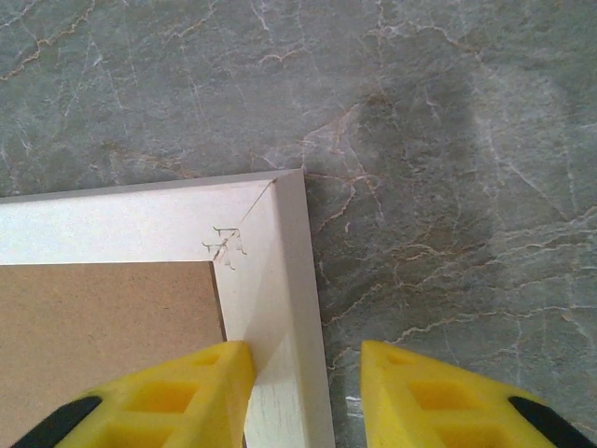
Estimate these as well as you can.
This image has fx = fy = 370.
<question>What's the z-distance of pixel [540, 139] from the camera? No need to be exact.</question>
<answer>Measured from the camera, pixel [540, 139] is 9 centimetres away.</answer>
<question>In three-dimensional space, how far apart are pixel [340, 409] and pixel [61, 34]? No need to be exact.</question>
<answer>Measured in 3D, the distance from pixel [340, 409] to pixel [61, 34] is 15 centimetres.</answer>
<question>Give an estimate of the distance between pixel [11, 183] and pixel [489, 56]. No need to be exact.</question>
<answer>Straight-line distance, pixel [11, 183] to pixel [489, 56]: 16 centimetres.</answer>
<question>closer to camera: pixel [340, 409] or pixel [415, 136]?</question>
<answer>For pixel [340, 409] versus pixel [415, 136], closer to the camera is pixel [415, 136].</answer>
<question>Find the depth of pixel [489, 56]. No need to be exact.</question>
<answer>The distance from the camera to pixel [489, 56] is 8 centimetres.</answer>
<question>How far is pixel [415, 136] from pixel [26, 217]? No need to be exact.</question>
<answer>The 3D distance between pixel [415, 136] and pixel [26, 217] comes to 11 centimetres.</answer>
